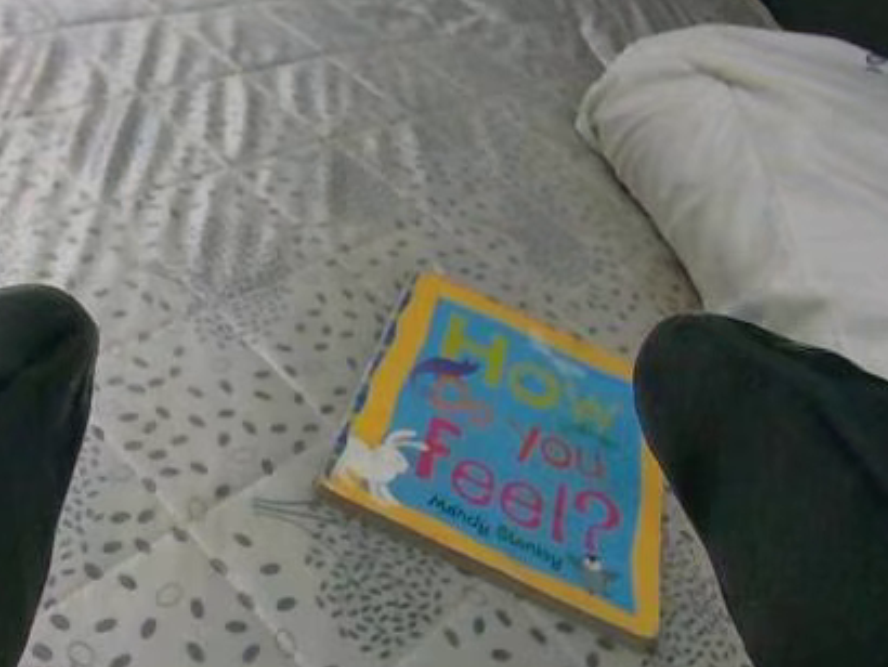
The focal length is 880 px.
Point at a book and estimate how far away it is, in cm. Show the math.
Pixel: (492, 440)
Edge pixels: (364, 378), (661, 514)
Apparent span = √((661 − 364)² + (514 − 378)²) = 327 px
Real span ≈ 17.3 cm
Depth = focal length × real span / apparent span = 880 × 17.3 / 327 = 46.6 cm
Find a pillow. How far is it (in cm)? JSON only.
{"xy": [824, 189], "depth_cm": 53.7}
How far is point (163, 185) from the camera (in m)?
0.573
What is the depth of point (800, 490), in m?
0.075
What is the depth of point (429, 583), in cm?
40.7
